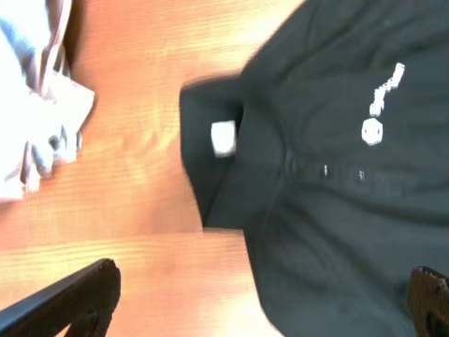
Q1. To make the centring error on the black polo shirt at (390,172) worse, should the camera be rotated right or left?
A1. left

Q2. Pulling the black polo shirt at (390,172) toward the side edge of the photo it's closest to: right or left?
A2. right

